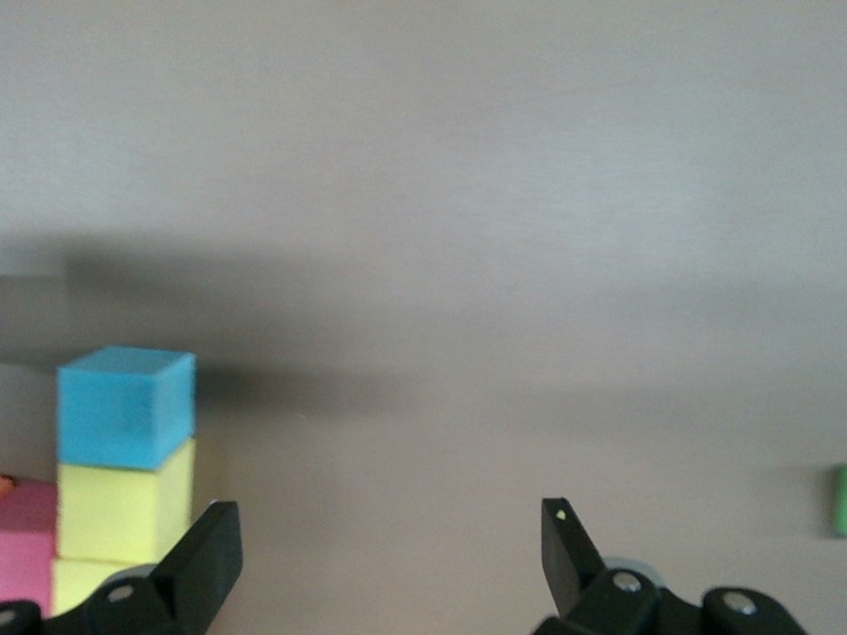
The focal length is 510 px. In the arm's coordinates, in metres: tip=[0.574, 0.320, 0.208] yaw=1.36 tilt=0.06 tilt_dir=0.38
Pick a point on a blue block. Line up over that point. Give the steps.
Blue block: at (125, 397)
Where the gripper would land: (399, 354)
Offset right in the picture ≈ -0.165 m
Offset up in the picture ≈ -0.009 m
Picture right, in the arm's axes = (cos(yaw), sin(yaw)) = (cos(1.36), sin(1.36)) = (0.209, 0.978)
Picture up, in the arm's axes = (-sin(yaw), cos(yaw)) = (-0.978, 0.209)
Move = offset right × picture right + offset up × picture up = -0.165 × (0.209, 0.978) + (-0.009) × (-0.978, 0.209) = (-0.026, -0.163) m
New position = tip + move = (0.574, 0.320) + (-0.026, -0.163) = (0.548, 0.157) m
Distance to move = √((-0.026)² + (-0.163)²) = 0.165 m
Lined up before the move (within 0.02 m)? 0.165 ≥ 0.02, so no
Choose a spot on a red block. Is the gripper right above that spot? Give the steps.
Red block: at (28, 506)
Where the gripper would land: (399, 354)
Offset right in the picture ≈ -0.254 m
Offset up in the picture ≈ -0.093 m
Picture right, in the arm's axes = (cos(yaw), sin(yaw)) = (cos(1.36), sin(1.36)) = (0.209, 0.978)
Picture up, in the arm's axes = (-sin(yaw), cos(yaw)) = (-0.978, 0.209)
Move = offset right × picture right + offset up × picture up = -0.254 × (0.209, 0.978) + (-0.093) × (-0.978, 0.209) = (0.038, -0.268) m
New position = tip + move = (0.574, 0.320) + (0.038, -0.268) = (0.612, 0.052) m
Distance to move = √(0.038² + (-0.268)²) = 0.271 m
Lined up (within 0.02 m)? 0.271 ≥ 0.02, so no
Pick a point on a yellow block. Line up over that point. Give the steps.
Yellow block: at (119, 515)
Where the gripper would land: (399, 354)
Offset right in the picture ≈ -0.175 m
Offset up in the picture ≈ -0.085 m
Picture right, in the arm's axes = (cos(yaw), sin(yaw)) = (cos(1.36), sin(1.36)) = (0.209, 0.978)
Picture up, in the arm's axes = (-sin(yaw), cos(yaw)) = (-0.978, 0.209)
Move = offset right × picture right + offset up × picture up = -0.175 × (0.209, 0.978) + (-0.085) × (-0.978, 0.209) = (0.047, -0.189) m
New position = tip + move = (0.574, 0.320) + (0.047, -0.189) = (0.621, 0.131) m
Distance to move = √(0.047² + (-0.189)²) = 0.195 m
Lined up before the move (within 0.02 m)? 0.195 ≥ 0.02, so no
